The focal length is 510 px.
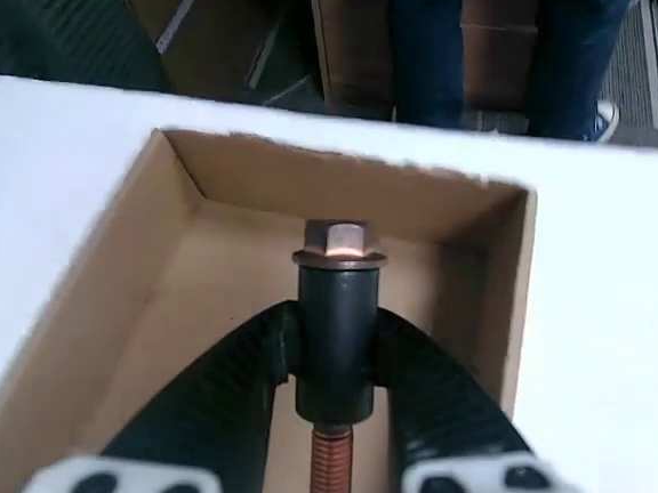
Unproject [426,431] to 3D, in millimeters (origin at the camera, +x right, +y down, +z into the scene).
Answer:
(17, 32, 87)

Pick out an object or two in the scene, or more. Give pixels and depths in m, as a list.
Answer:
- black cylindrical sleeve (335,304): 0.123 m
- copper bolt (339,242): 0.125 m
- open brown cardboard box (237,169): 0.226 m

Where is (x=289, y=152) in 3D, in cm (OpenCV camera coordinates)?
(-1.6, -3.8, 20.6)

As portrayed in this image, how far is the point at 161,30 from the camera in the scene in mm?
1021

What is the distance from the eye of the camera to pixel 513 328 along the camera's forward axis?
0.158m

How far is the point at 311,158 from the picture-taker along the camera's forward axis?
0.669 ft

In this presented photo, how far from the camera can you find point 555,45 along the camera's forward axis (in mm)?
843

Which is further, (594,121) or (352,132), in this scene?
(594,121)

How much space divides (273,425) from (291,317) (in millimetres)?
90

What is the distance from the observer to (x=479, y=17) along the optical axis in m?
0.942

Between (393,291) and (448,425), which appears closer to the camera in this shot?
(448,425)

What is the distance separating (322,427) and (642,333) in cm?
14.7

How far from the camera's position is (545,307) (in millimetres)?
214

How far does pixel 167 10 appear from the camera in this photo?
40.47 inches

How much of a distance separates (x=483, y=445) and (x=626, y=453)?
5.32 inches

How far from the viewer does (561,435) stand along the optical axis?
18.8 centimetres

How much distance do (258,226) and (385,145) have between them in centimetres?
7.9

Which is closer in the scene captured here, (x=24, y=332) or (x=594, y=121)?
(x=24, y=332)
